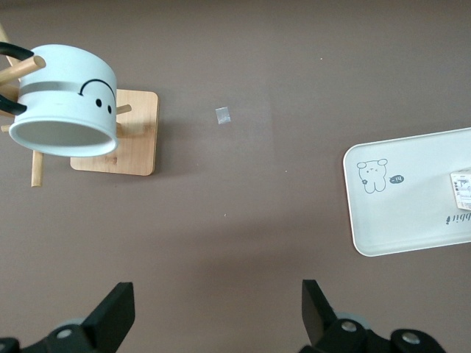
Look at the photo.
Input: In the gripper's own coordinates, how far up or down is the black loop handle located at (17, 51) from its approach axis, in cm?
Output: In gripper coordinates, the vertical correction needed to align with the black loop handle located at (17, 51) is 16.9 cm up.
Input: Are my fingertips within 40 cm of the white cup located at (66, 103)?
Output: yes
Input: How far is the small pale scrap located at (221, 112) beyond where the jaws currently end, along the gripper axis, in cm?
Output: 39.6 cm.
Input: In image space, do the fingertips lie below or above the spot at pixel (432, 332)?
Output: The fingertips appear above the spot at pixel (432, 332) in the shot.
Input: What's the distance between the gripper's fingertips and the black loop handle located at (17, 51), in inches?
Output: About 10.7 in from the black loop handle located at (17, 51).
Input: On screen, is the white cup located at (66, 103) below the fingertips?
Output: No.
